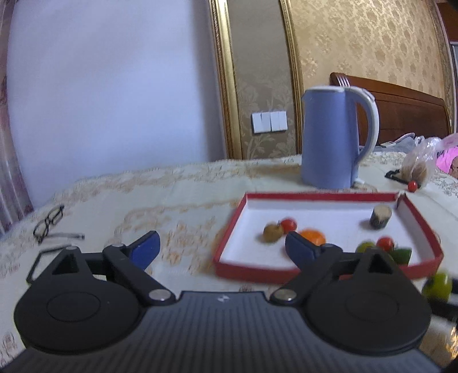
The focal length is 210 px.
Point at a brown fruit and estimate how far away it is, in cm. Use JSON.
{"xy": [272, 233], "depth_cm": 29.9}
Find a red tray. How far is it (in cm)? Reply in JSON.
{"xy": [242, 257], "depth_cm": 28.6}
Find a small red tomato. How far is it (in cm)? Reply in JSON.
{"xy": [385, 242], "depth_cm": 22.5}
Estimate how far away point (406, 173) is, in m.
0.402
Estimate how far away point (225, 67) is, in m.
0.832
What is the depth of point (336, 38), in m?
0.916
